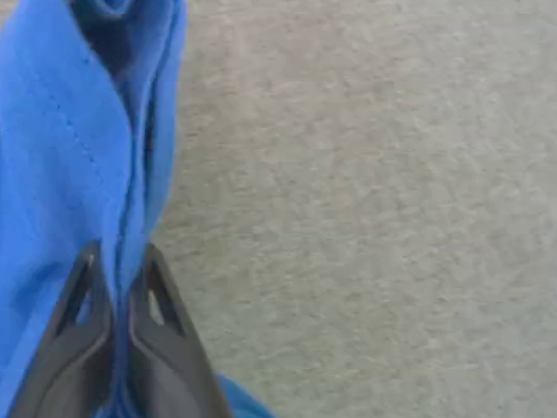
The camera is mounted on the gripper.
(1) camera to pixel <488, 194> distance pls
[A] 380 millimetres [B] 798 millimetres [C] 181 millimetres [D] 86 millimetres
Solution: [C] 181 millimetres
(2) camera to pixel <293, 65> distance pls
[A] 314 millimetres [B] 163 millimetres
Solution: [B] 163 millimetres
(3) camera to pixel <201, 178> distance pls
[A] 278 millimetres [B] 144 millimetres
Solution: [B] 144 millimetres
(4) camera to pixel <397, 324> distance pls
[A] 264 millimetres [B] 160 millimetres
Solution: [B] 160 millimetres
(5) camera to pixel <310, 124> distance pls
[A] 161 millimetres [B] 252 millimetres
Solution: [A] 161 millimetres
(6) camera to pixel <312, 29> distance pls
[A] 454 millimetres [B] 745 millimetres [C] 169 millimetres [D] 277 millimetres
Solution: [C] 169 millimetres
